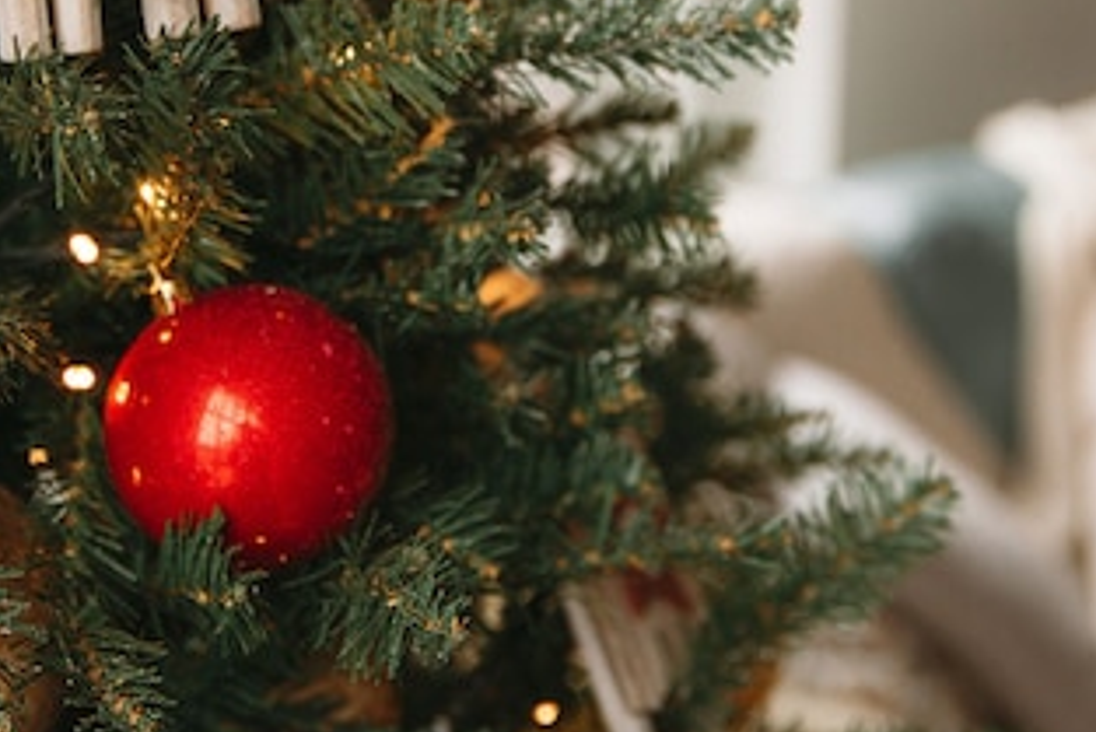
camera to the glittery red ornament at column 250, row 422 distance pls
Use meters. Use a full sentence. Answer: The depth of the glittery red ornament at column 250, row 422 is 0.606 m.
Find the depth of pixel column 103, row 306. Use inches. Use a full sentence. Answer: The range from the camera to pixel column 103, row 306 is 26.7 in.
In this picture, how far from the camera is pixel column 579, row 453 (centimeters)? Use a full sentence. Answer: The distance between the lens and pixel column 579, row 453 is 68.1 cm.
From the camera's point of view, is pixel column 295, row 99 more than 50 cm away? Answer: yep
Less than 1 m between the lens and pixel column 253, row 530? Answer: yep
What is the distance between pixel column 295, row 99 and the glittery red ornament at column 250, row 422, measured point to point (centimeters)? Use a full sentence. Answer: The distance of pixel column 295, row 99 from the glittery red ornament at column 250, row 422 is about 7.4 cm.
